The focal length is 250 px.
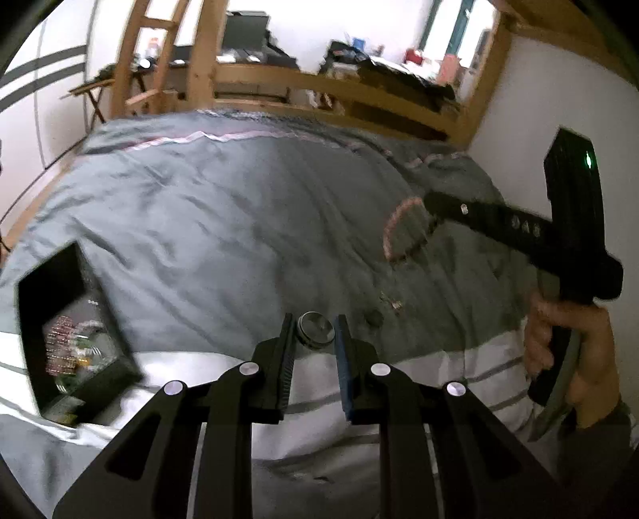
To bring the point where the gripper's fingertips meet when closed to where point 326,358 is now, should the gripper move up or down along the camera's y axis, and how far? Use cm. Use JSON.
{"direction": "down", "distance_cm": 5.8}

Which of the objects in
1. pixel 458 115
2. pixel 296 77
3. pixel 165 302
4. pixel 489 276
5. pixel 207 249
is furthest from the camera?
pixel 458 115

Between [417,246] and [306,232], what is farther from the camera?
[417,246]

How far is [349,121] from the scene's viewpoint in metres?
0.829

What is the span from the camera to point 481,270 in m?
0.350

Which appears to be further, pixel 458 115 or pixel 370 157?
pixel 458 115

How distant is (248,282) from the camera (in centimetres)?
26.9

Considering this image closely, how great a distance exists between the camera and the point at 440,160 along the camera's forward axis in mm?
580

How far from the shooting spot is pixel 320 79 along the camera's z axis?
0.696 m

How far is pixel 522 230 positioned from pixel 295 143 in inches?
20.35

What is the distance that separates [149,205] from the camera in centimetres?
32.3

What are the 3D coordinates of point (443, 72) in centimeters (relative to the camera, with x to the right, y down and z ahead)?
(71.8, -109.9, 92.8)

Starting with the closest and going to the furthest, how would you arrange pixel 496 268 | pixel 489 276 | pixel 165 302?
pixel 165 302 → pixel 489 276 → pixel 496 268

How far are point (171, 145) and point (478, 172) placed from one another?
780 mm

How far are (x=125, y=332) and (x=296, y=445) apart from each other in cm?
20.6

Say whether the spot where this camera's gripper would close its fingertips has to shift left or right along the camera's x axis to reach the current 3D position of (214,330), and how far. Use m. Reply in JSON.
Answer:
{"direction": "left", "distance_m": 0.102}

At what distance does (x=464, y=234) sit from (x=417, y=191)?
0.533 ft

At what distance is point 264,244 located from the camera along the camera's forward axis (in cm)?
31.9

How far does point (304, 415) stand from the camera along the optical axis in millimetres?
197

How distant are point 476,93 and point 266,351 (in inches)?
47.56

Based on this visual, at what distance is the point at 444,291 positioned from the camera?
1.147 ft

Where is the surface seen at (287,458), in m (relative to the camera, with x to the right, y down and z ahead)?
(-0.026, 0.165, 0.162)

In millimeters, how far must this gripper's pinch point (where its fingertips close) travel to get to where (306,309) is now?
153

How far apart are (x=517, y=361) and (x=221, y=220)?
1.579 feet

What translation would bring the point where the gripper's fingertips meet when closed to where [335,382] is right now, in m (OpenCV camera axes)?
(0.018, 0.080, 0.092)

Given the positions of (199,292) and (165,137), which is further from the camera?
(165,137)

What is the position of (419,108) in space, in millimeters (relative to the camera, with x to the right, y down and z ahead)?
(416, -639, 791)
